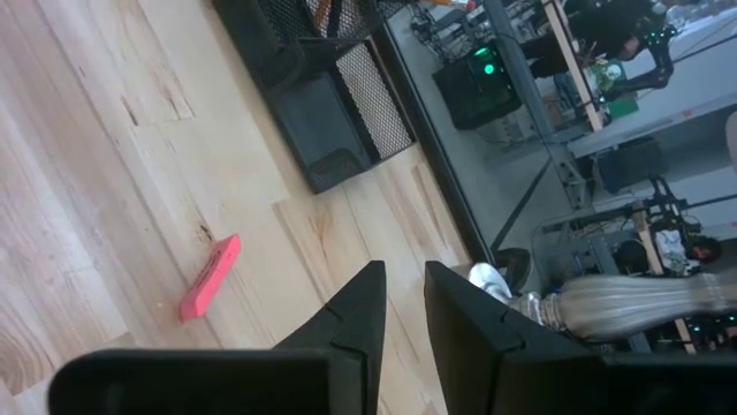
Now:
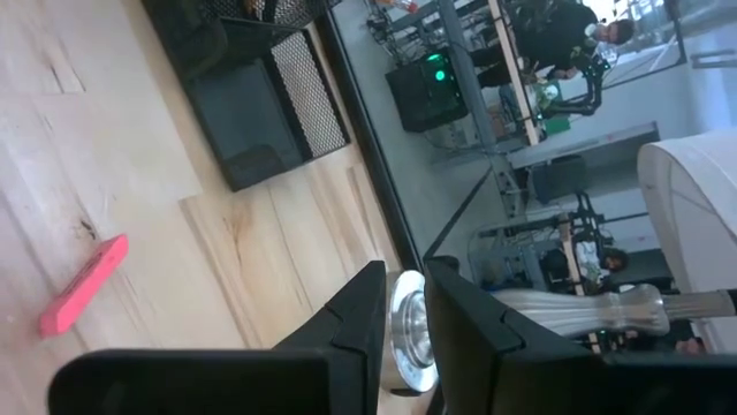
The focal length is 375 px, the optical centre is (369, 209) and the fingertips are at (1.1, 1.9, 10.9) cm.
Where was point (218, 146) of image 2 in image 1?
[300, 154]
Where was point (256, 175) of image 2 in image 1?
[333, 179]
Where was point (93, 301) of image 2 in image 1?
[218, 291]
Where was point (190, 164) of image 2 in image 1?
[278, 171]
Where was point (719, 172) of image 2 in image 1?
out of view
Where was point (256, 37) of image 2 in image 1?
[323, 52]
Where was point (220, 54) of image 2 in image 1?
[299, 71]
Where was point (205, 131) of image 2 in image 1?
[288, 142]
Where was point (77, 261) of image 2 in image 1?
[201, 259]
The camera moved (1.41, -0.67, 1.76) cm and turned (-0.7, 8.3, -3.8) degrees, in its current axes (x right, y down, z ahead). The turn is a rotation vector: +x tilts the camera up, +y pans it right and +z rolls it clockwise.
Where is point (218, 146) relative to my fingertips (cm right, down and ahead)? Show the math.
In image 1: (300, 154)
Lens distortion: small
Corrected for the turn = (300, 154) rotated by (0.7, -8.3, 3.8) degrees = (246, 141)
Disparity in x = 246 - 218 = 28 px
Pixels from centre = 246 - 369 = -123 px
Depth = (focal length * move right - pixels from centre * move ahead) / disparity = (375 * 1.41 - (-123) * 1.76) / 28 = (528.75 - (-216.48)) / 28 = 745.23 / 28 = 26.6 cm
Right of the camera = (x - centre x) * depth / focal length = (218 - 369) * 26.6 / 375 = -10.7 cm
Down from the camera = (y - centre y) * depth / focal length = (146 - 209) * 26.6 / 375 = -4.5 cm
Offset = (right, down, depth) - fingertips = (-10.7, -4.5, 26.6) - (1.1, 1.9, 10.9) = (-11.8, -6.4, 15.7) cm
If I closed now, would that point be between the fingertips? no
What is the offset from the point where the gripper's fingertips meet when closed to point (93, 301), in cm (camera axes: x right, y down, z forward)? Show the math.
In image 1: (218, 291)
Lens distortion: small
Corrected for the turn = (218, 291) rotated by (0.7, -8.3, 3.8) degrees = (145, 279)
Disparity in x = 145 - 93 = 52 px
Pixels from centre = 145 - 369 = -224 px
Depth = (focal length * move right - pixels from centre * move ahead) / disparity = (375 * 1.41 - (-224) * 1.76) / 52 = (528.75 - (-394.24)) / 52 = 922.99 / 52 = 17.7 cm
Right of the camera: about -13.2 cm
Down from the camera: about 4.4 cm
Offset = (right, down, depth) - fingertips = (-13.2, 4.4, 17.7) - (1.1, 1.9, 10.9) = (-14.3, 2.5, 6.8) cm
If I closed now, would that point be between the fingertips? no
